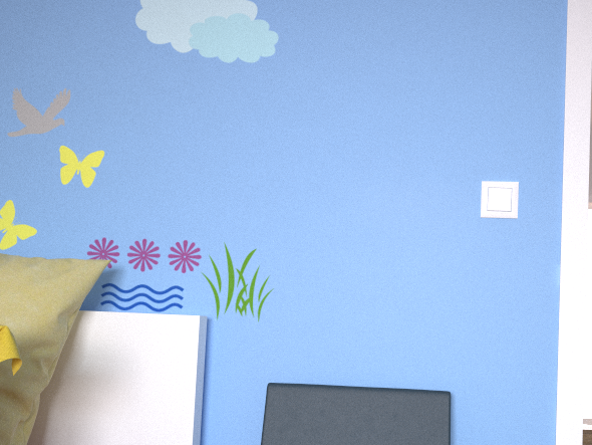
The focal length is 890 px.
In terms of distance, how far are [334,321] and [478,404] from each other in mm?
359

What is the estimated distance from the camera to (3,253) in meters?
2.13

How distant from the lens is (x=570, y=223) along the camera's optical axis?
186 centimetres

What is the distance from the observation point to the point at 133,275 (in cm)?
206

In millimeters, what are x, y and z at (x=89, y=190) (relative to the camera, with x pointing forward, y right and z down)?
(2108, -474, -73)

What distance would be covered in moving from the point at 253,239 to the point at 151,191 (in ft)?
0.88

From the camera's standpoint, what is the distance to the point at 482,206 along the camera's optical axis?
1.91m

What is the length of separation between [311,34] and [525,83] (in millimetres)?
494

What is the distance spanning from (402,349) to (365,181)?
1.24 ft

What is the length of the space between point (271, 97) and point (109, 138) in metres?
0.39

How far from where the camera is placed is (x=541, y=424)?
183cm

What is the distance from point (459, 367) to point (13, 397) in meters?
0.90

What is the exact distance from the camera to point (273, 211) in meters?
2.01

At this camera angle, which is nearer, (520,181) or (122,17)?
(520,181)

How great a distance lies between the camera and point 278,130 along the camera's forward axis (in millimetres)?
2030

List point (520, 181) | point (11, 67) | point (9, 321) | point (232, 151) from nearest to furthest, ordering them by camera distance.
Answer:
point (9, 321) < point (520, 181) < point (232, 151) < point (11, 67)

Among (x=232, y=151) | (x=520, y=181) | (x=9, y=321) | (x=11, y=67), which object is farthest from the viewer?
(x=11, y=67)

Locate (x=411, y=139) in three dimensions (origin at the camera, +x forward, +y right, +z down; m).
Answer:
(1.96, 0.26, -0.18)

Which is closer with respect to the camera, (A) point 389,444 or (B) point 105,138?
(A) point 389,444

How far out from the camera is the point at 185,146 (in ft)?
6.80

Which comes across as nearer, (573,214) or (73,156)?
(573,214)

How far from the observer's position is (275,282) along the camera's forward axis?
1.99 metres

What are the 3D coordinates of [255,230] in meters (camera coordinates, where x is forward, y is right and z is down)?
(2.01, -0.09, 0.02)
